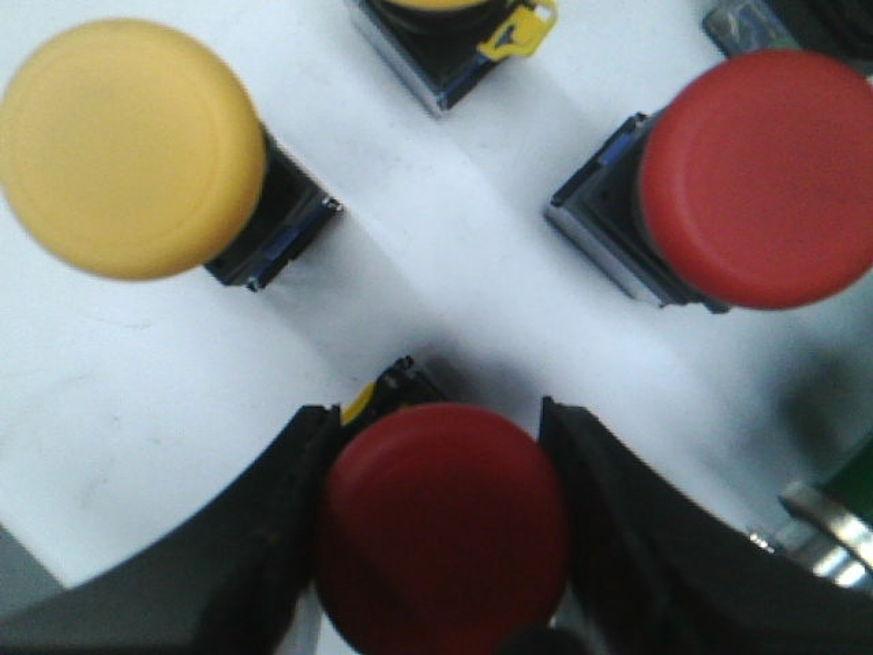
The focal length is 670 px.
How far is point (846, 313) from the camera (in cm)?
17.3
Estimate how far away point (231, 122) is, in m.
0.095
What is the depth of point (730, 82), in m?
0.096
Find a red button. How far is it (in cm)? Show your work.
Pixel: (756, 171)
Edge pixels: (756, 53), (756, 306)
Size in the image = 306 − 53 = 253 px
Real size ≈ 3.6 cm
Depth = focal length × real size ÷ size in the image = 670 × 3.6 ÷ 253 = 9.5 cm
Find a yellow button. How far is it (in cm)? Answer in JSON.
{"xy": [134, 157], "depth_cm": 9.5}
